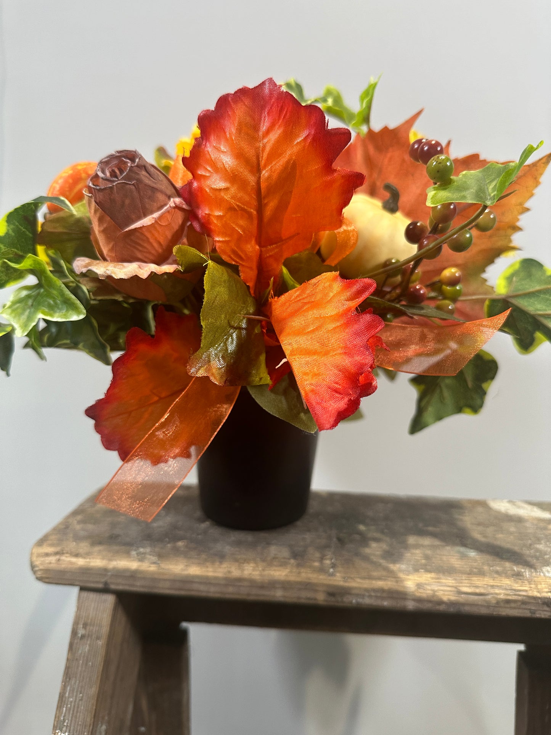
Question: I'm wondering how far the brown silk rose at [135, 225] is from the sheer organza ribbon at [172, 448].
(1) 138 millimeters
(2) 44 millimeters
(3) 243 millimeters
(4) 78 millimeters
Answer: 1

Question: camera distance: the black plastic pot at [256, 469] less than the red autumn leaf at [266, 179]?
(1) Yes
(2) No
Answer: 2

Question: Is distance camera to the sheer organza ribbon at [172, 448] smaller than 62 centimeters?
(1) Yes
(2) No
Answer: 1

